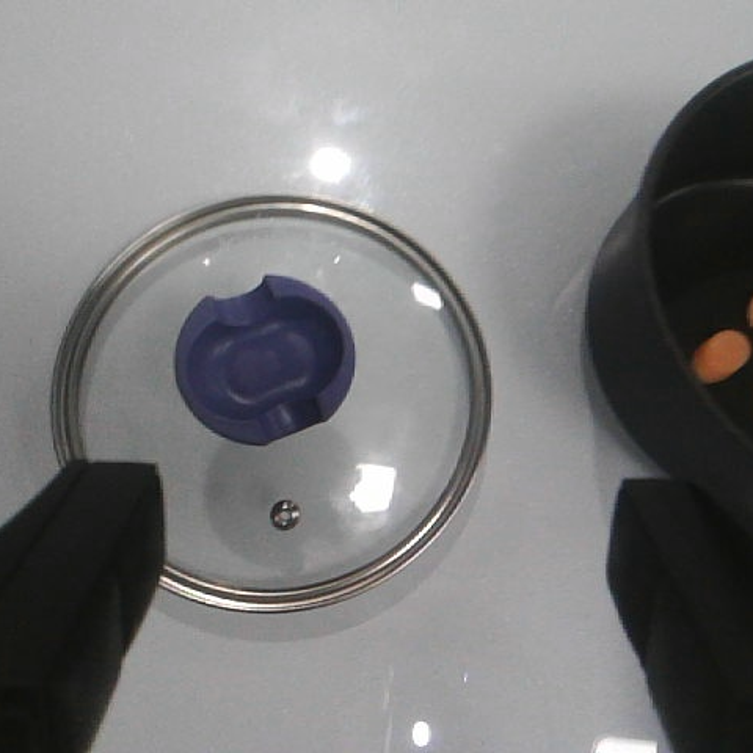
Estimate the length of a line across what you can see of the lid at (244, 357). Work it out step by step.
Actual size ~ 17.1 cm
Endpoints: (144, 235), (410, 558)
Size in the image = sqrt((410 - 144)**2 + (558 - 235)**2) = 418 px
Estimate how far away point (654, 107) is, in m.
0.368
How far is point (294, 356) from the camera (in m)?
0.271
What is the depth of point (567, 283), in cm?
34.0
